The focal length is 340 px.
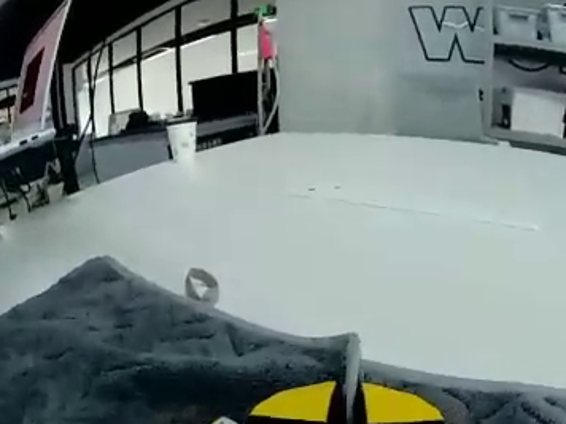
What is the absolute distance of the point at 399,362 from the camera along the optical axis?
0.137m

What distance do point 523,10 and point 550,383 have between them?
2.209 meters

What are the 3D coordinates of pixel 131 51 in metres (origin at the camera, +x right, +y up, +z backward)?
(-2.543, 2.576, -4.588)

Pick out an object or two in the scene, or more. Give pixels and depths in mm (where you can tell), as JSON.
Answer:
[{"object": "towel", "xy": [51, 391]}, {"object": "paper cup", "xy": [182, 140], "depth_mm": 716}, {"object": "table", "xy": [449, 264], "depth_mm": 217}]

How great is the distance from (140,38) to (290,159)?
5.127m

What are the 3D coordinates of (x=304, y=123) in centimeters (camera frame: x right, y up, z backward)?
(15.9, 71.6, -263.5)

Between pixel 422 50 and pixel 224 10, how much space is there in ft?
8.323

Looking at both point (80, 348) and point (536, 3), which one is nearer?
point (80, 348)

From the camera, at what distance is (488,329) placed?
0.146 metres

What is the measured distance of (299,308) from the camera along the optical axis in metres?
0.189

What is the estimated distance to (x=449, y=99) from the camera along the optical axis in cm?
217.9

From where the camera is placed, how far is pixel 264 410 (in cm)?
8.3

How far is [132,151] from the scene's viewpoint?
231.6cm

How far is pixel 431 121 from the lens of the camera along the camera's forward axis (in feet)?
7.580

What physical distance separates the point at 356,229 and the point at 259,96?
101.83 inches

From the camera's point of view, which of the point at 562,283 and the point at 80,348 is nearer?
the point at 80,348

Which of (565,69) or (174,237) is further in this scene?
(565,69)

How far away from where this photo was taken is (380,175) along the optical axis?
18.61 inches
